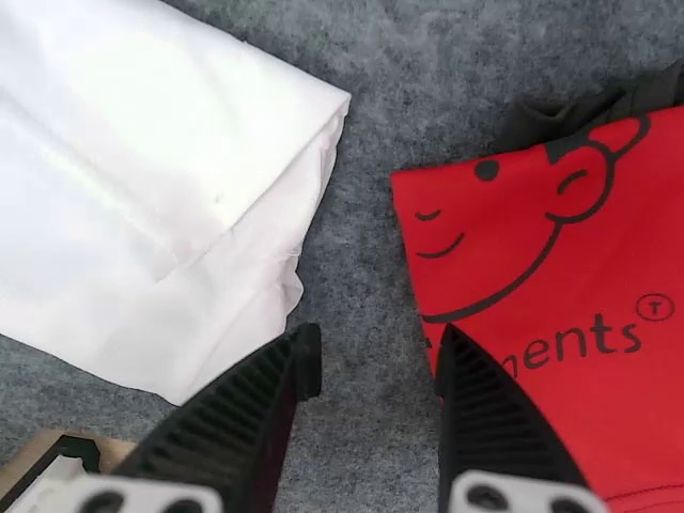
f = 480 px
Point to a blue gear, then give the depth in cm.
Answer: This image doesn't seem to have a blue gear in it.
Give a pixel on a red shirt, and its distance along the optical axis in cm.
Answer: <556, 300>, 17.3 cm
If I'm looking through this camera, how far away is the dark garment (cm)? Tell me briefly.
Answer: Approximately 17.9 cm.
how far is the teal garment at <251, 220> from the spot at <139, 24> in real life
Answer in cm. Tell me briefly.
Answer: I don't see the teal garment anywhere in the frame.
